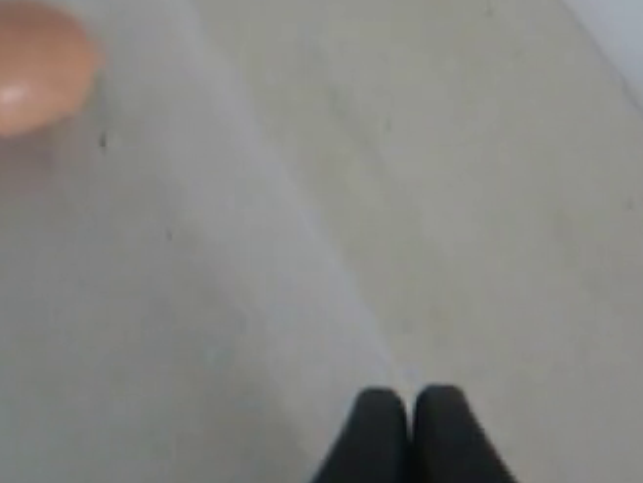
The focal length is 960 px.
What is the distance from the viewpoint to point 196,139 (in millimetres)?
375

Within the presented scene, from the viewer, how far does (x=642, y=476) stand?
385mm

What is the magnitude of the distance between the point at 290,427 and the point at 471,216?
0.130 m

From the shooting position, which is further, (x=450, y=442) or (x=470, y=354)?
(x=470, y=354)

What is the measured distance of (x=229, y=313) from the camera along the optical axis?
346 mm

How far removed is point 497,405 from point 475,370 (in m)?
0.016

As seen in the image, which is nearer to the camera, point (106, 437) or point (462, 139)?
point (106, 437)

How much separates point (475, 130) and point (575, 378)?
12.1 cm

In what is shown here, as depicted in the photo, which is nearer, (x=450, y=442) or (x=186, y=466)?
(x=450, y=442)

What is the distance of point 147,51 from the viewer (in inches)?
15.24

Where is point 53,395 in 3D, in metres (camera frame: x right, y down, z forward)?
(-0.082, 0.047, 0.311)

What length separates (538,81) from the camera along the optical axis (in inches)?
18.42

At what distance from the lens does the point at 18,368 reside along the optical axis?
1.019 feet

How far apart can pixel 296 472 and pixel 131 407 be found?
0.190 feet

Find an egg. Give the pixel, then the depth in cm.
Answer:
[6,67], 30.6 cm

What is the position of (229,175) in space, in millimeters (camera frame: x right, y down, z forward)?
(-35, -26, 373)

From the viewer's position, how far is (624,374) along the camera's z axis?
0.404 meters

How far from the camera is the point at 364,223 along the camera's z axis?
38.8 cm
